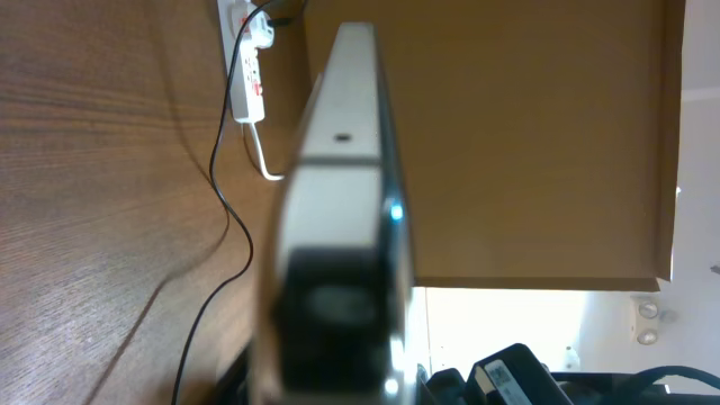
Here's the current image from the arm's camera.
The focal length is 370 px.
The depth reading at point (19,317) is 0.2 meters.
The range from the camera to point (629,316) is 2.5 meters.
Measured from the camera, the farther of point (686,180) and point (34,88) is point (686,180).
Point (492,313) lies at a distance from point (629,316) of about 0.9 meters.
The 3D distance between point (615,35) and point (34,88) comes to 1.0 meters.
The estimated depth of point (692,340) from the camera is 2.4 meters.
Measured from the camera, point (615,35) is 0.8 meters away.
